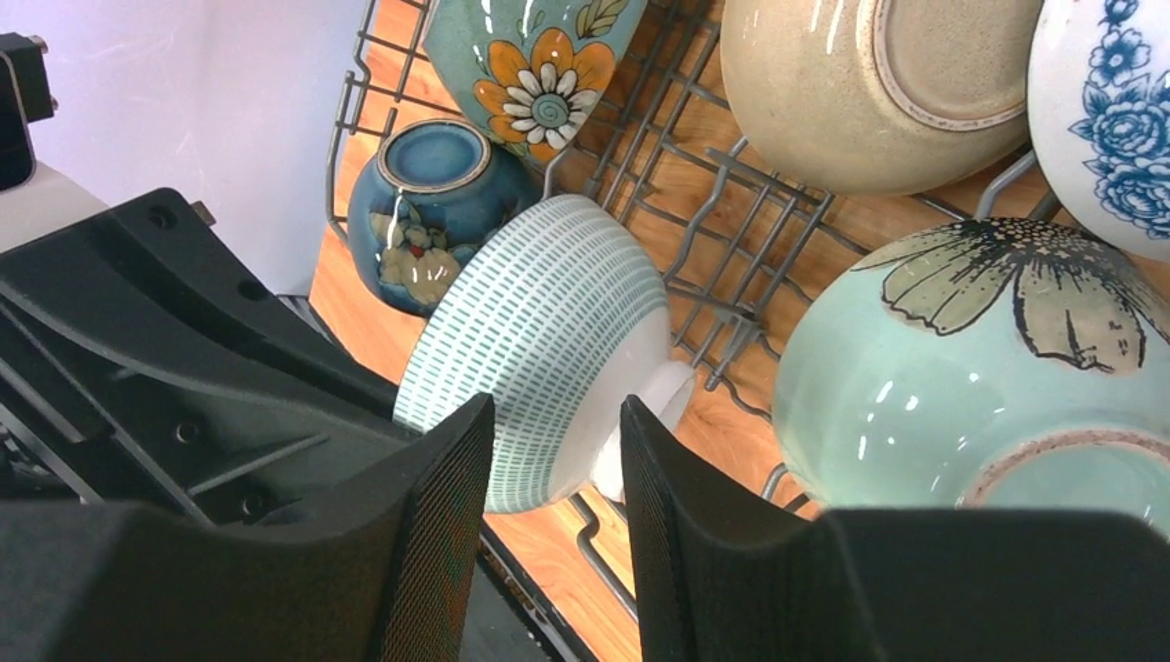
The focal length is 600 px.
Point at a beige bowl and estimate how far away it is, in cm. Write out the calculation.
Pixel: (875, 83)
Opposite edges: (729, 97), (1024, 97)
Apparent span = 1024 - 729 = 295 px
Actual span ≈ 8.6 cm
Depth = focal length × actual span / apparent span = 600 × 8.6 / 295 = 17.5 cm
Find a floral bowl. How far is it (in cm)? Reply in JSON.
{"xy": [1098, 69], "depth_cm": 13.9}
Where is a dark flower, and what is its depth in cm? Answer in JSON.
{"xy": [1082, 293], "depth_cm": 14.7}
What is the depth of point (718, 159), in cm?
29.5
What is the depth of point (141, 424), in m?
0.162
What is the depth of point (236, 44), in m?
0.533
